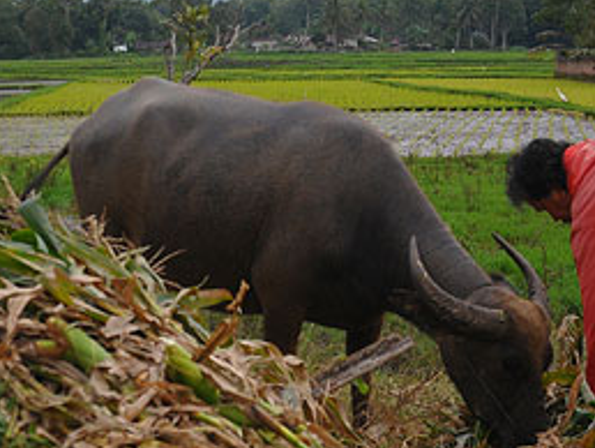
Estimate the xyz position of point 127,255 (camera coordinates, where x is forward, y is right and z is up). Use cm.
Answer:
(278, -47, -9)

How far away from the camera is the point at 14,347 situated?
211 centimetres

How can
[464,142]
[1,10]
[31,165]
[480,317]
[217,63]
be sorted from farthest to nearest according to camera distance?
[1,10]
[217,63]
[464,142]
[31,165]
[480,317]

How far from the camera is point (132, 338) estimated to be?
7.41 feet

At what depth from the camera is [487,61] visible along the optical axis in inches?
2306

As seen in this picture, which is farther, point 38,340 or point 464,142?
point 464,142

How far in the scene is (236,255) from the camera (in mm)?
5102

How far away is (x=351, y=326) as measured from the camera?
16.2ft

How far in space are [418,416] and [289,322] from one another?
73cm

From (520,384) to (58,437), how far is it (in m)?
2.62

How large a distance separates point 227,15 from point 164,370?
74509 mm

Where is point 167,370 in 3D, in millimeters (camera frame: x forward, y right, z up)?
(2187, -284, -320)

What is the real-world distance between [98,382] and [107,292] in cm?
39

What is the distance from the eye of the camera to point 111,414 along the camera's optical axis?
6.53 feet

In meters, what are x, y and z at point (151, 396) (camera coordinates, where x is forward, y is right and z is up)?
(2.03, -0.30, -0.35)

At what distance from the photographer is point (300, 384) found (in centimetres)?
245

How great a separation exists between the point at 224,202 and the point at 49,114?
21292 mm

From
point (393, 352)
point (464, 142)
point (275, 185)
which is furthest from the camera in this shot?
point (464, 142)

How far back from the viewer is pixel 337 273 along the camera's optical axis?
4711 mm

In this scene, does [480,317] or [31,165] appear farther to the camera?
[31,165]

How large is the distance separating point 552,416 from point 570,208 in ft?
2.88

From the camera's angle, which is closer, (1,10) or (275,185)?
(275,185)

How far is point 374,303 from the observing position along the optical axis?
474 cm
